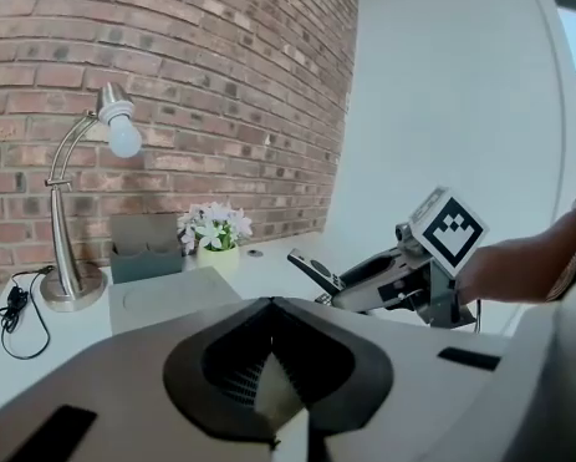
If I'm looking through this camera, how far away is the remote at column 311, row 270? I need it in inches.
9.5 in
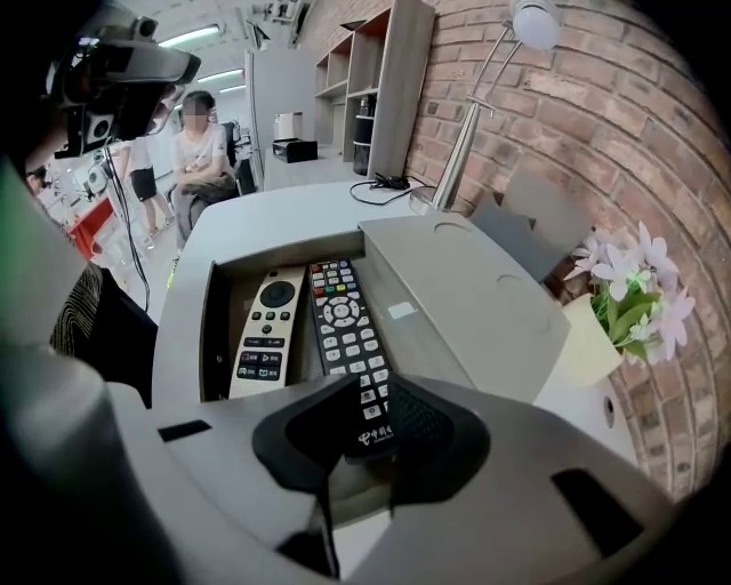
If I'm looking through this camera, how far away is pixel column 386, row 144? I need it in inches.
17.2 in
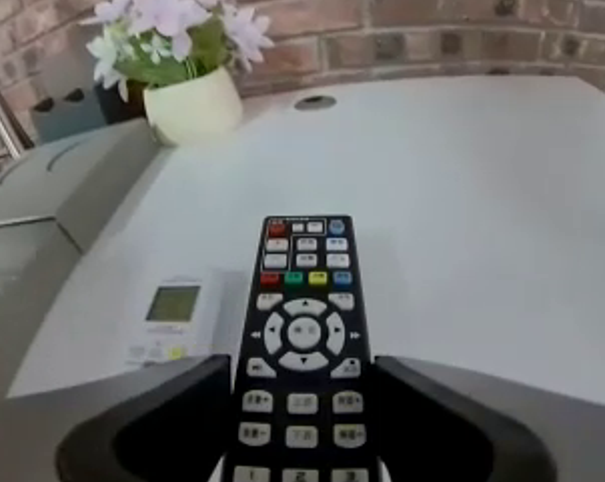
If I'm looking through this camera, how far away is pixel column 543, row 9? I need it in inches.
12.5 in
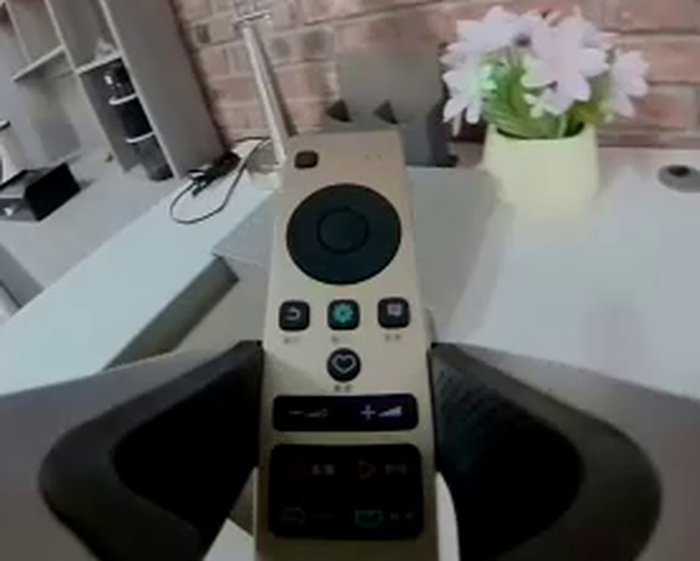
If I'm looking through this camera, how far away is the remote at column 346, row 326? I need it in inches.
4.2 in
